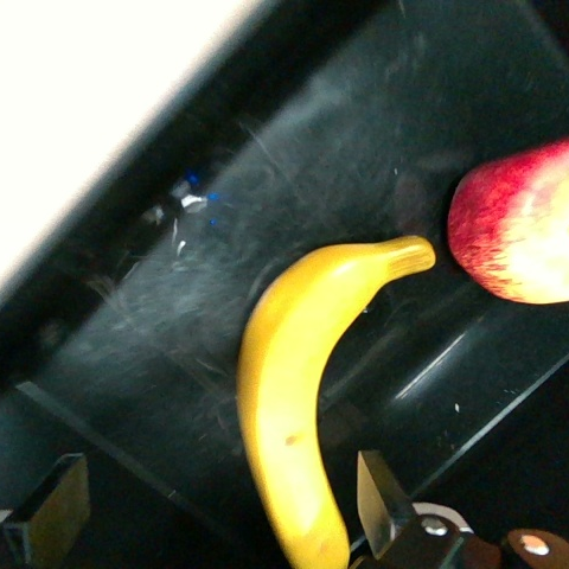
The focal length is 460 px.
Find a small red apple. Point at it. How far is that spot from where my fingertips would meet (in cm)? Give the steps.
Where the fingertips would meet: pixel (226, 463), depth ~ 16.4 cm
Small red apple: pixel (539, 218), depth ~ 16.9 cm
Ahead = object depth - fingertip depth = 16.9 - 16.4 = 0.5 cm
Right of the fingertips ~ 11.6 cm
Down from the fingertips ~ -8.9 cm
Distance = sqrt(ahead**2 + right**2 + down**2) = sqrt(0.5**2 + 11.6**2 + (-8.9)**2) = 14.6 cm
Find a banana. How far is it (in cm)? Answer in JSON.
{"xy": [307, 308], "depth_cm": 20.2}
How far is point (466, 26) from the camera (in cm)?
21.1
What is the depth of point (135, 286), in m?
0.23
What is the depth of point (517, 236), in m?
0.17
